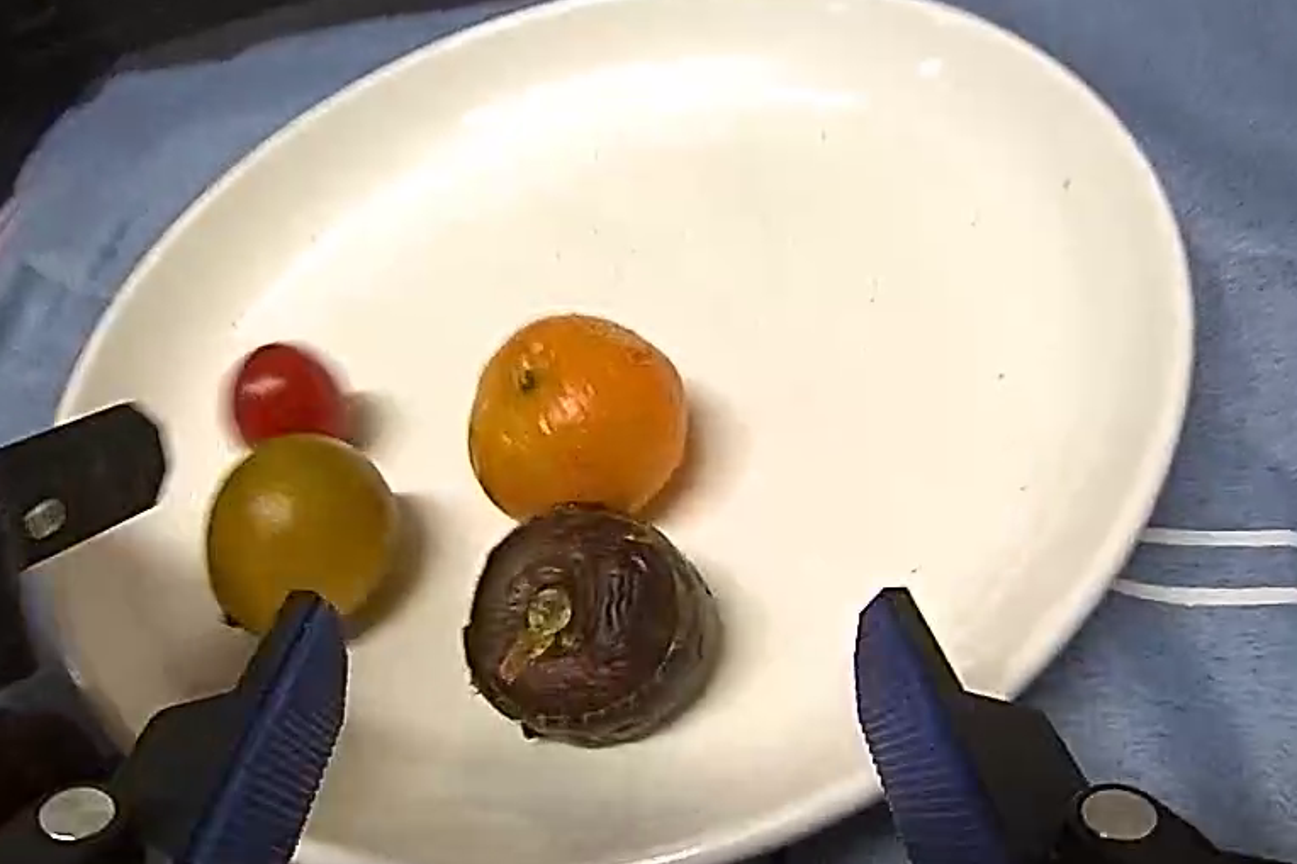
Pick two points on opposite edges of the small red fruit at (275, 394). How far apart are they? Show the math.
True span: about 2.7 cm
Edges: (227, 397), (344, 391)
Span in the image = sqrt((344 - 227)^2 + (397 - 391)^2) = 117 px
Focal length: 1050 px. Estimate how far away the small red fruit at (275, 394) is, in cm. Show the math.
Depth = focal length * true span / span in the image = 1050 * 2.7 / 117 = 24.2 cm
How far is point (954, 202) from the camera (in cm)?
23.5
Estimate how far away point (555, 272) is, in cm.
26.6
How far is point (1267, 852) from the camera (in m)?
0.13
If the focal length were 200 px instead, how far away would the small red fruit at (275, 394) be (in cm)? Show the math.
Depth = focal length * true span / span in the image = 200 * 2.7 / 117 = 4.6 cm
